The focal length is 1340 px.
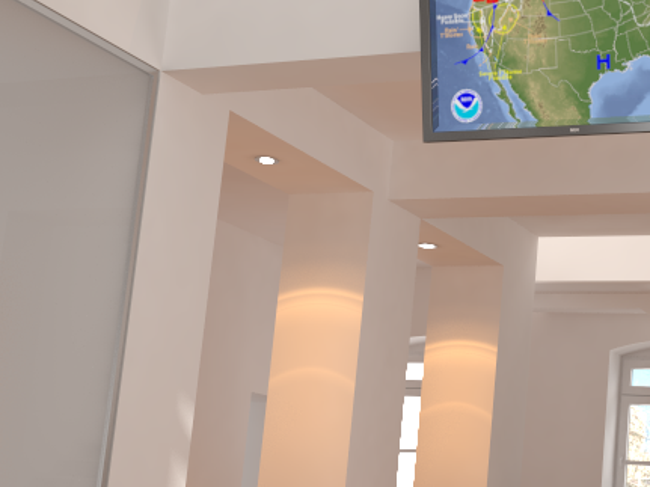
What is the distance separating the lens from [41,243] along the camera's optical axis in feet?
19.8

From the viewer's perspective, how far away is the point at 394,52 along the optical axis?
611cm

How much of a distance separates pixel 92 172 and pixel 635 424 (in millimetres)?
8867

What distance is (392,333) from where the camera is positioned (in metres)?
8.84

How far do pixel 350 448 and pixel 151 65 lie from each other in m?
2.87

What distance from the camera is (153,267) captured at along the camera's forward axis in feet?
21.8

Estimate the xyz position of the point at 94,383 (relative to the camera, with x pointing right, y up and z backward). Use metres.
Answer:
(-1.05, -0.65, -6.30)

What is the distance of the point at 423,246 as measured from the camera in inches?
396

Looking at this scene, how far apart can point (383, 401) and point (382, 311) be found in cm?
59

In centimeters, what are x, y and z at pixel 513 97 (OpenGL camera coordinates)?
(80, 62, -564)

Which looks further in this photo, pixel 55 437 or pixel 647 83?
pixel 55 437

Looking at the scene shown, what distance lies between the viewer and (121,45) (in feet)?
21.3

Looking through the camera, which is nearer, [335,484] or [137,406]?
[137,406]

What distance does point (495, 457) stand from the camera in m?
10.3

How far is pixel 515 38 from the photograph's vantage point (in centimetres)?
563

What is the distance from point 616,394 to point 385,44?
6778 millimetres

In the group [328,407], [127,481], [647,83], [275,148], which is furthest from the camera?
[328,407]

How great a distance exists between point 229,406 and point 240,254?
4.43 feet

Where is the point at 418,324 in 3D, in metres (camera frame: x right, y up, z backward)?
(0.90, -0.79, -12.93)

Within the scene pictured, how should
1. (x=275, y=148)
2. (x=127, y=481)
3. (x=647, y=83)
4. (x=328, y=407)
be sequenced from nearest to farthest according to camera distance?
(x=647, y=83)
(x=127, y=481)
(x=275, y=148)
(x=328, y=407)

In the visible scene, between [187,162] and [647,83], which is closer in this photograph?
[647,83]

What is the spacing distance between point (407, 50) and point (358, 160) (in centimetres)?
243

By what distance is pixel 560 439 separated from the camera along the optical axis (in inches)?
470
